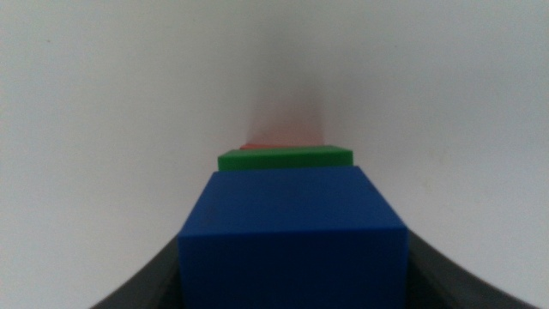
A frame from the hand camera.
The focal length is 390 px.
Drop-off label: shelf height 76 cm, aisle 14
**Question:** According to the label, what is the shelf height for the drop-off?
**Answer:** 76 cm

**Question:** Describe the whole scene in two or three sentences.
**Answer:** A dark blue block fills the lower middle of the view, with dark gripper fingers on either side of it. Beyond it, part of a green block and a sliver of a red one can be seen. The background is a plain, pale surface with a soft reddish shadow.

**Question:** Tell me how far into the scene the green cube at (287, 158) sits, measured from the camera. Give it in millimetres. Leave out the unit.
**Answer:** 184

**Question:** Please report the distance between the lens and the blue cube at (292, 232). Give it in millimetres. Leave out the unit.
**Answer:** 96

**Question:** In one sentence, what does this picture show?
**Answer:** It shows a close view of blue, green and red blocks lined up one beyond another against a plain whitish surface, with dark gripper fingers at the bottom.

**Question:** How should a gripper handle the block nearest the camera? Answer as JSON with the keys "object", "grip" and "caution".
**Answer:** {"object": "blue block", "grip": "hold it by two opposite flat sides", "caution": "move slowly to avoid knocking the neighbouring blocks"}

